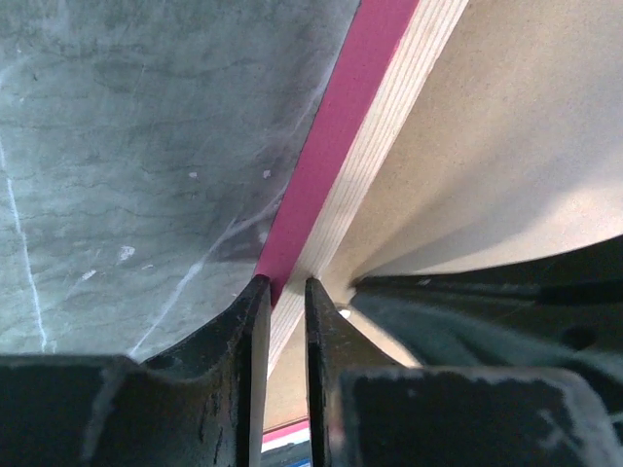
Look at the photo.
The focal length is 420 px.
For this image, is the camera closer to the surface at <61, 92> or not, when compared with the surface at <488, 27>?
Yes
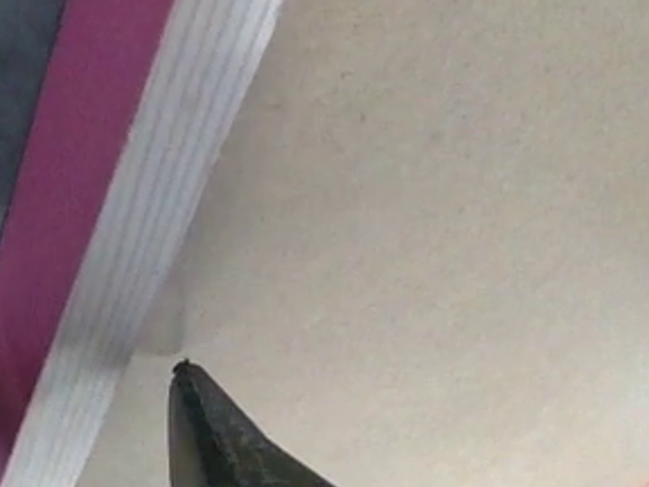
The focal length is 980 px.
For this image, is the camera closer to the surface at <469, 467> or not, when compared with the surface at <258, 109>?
No
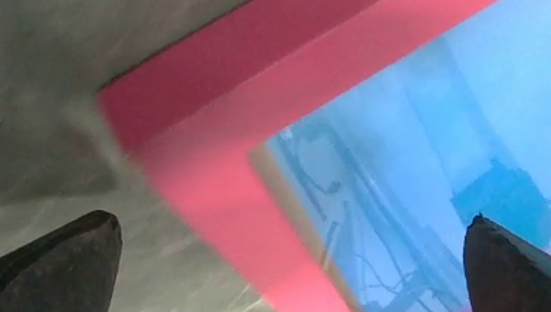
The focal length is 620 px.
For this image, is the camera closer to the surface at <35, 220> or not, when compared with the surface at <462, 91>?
Yes
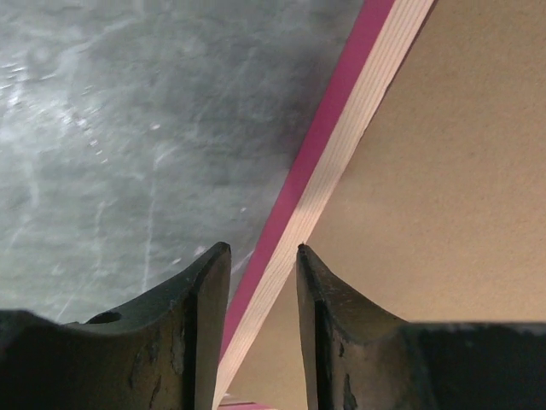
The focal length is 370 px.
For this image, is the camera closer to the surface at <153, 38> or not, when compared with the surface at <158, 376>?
No
